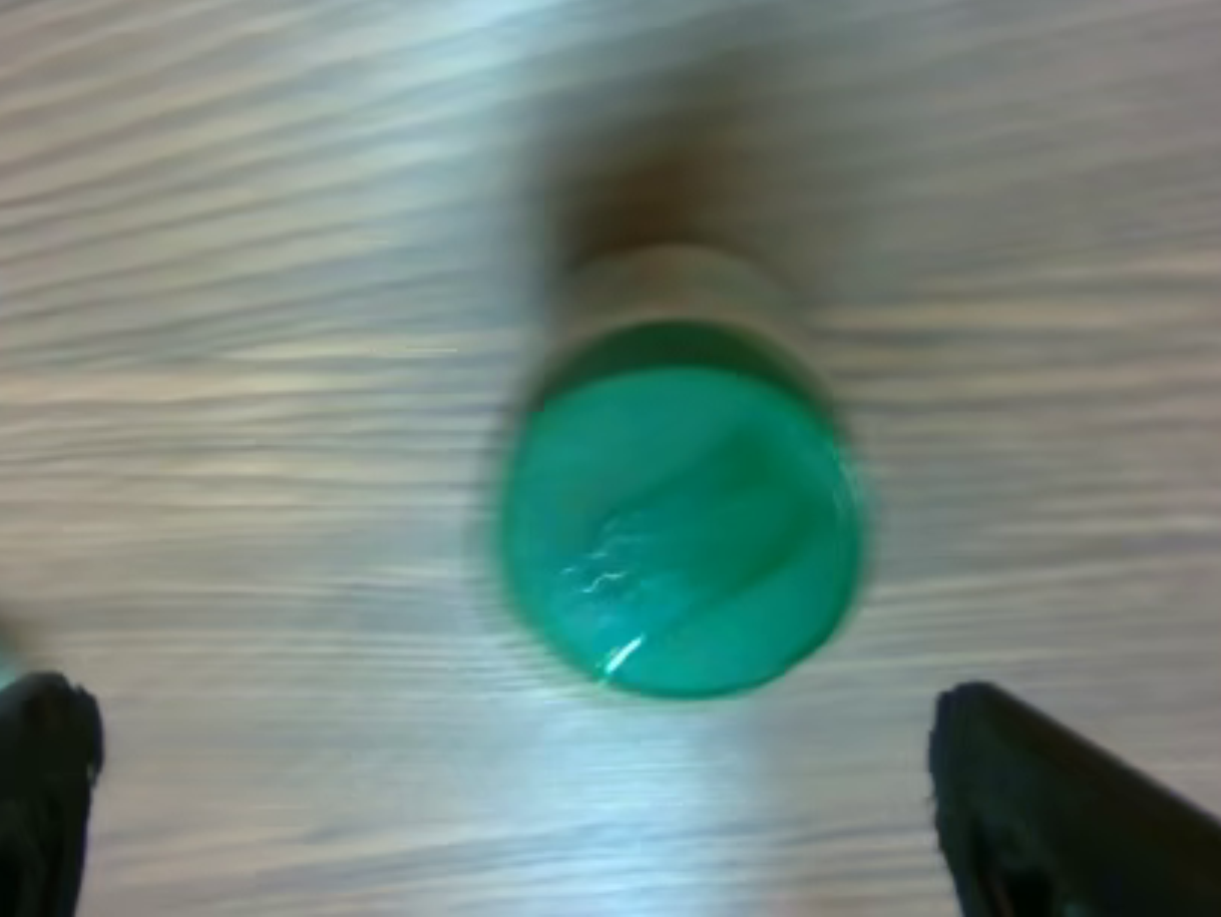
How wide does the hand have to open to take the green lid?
0.060 meters.
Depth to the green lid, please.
0.162 meters.
